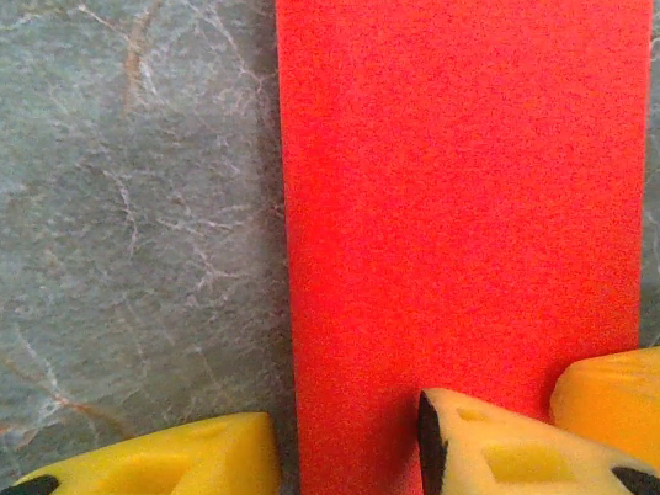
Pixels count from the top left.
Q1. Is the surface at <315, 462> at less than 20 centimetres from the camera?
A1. yep

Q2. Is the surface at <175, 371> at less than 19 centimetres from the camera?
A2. yep

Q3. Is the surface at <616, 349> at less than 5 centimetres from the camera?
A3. nope

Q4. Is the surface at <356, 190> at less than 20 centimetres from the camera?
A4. yep

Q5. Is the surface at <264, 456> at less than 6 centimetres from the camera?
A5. nope

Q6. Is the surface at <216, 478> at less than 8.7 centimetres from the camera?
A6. yep

